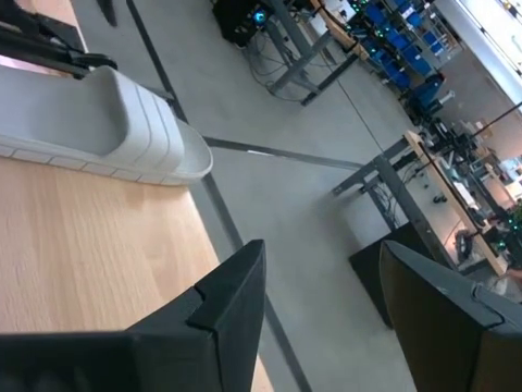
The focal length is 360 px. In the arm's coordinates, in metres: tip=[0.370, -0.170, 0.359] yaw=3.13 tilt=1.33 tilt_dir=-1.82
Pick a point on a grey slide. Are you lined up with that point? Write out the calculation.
Grey slide: pixel (94, 125)
Where the gripper would land if lowered vertically: below the image
Offset right in the image ≈ -0.092 m
Offset up in the image ≈ 0.217 m
Image right, in the arm's axes = (cos(yaw), sin(yaw)) = (cos(3.13), sin(3.13)) = (-1.000, 0.012)
Image up, in the arm's axes = (-sin(yaw), cos(yaw)) = (-0.012, -1.000)
Move = offset right · image right + offset up · image up = -0.092 · (-1.000, 0.012) + 0.217 · (-0.012, -1.000) = (0.089, -0.218) m
Target = tip + move = (0.370, -0.170) + (0.089, -0.218) = (0.459, -0.388) m
Distance to move = √(0.089² + (-0.218)²) = 0.235 m
Lined up (within 0.02 m)? 0.235 ≥ 0.02, so no
